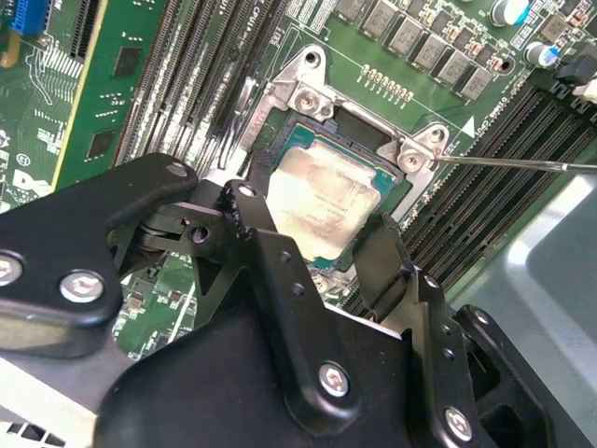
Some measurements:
sensor-to-point (x=199, y=271) distance: 10.6 cm
point (x=476, y=226) z distance from camera: 16.3 cm
point (x=522, y=366) to point (x=304, y=105) straight line: 10.4 cm
point (x=304, y=105) camera depth: 13.2 cm
point (x=410, y=84) behind point (x=522, y=366) (depth): 3.6 cm
depth to point (x=574, y=56): 12.1 cm
point (x=509, y=386) depth: 9.1 cm
